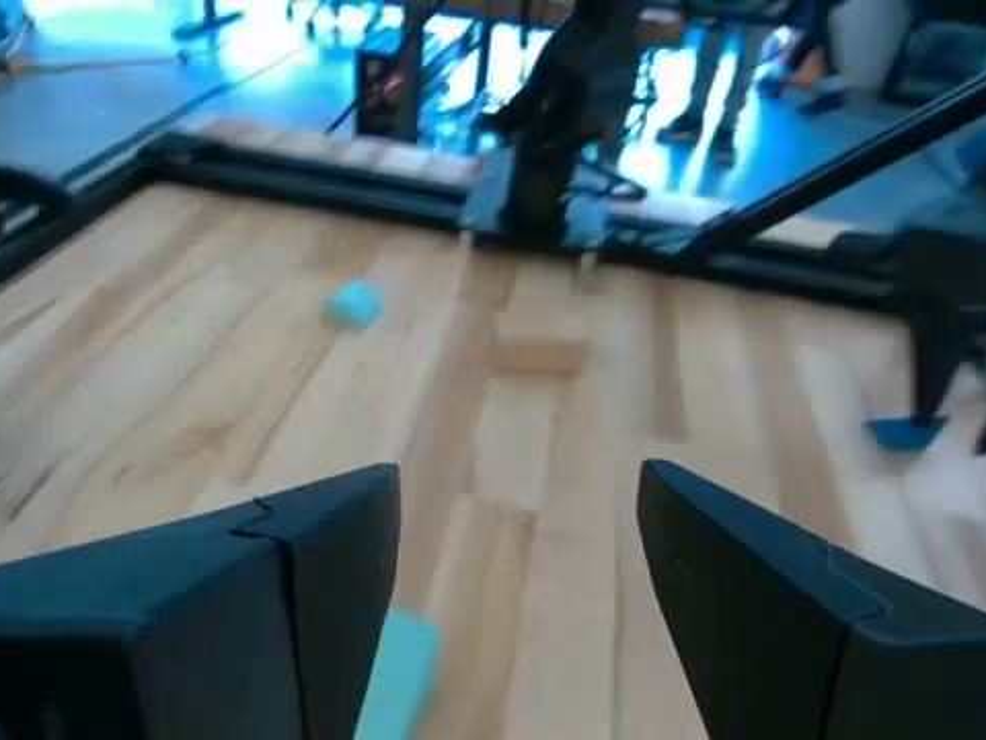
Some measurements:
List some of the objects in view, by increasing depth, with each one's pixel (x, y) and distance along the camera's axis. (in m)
- blue object: [405, 662]; 0.259 m
- wooden block: [524, 342]; 0.450 m
- blue object: [358, 305]; 0.481 m

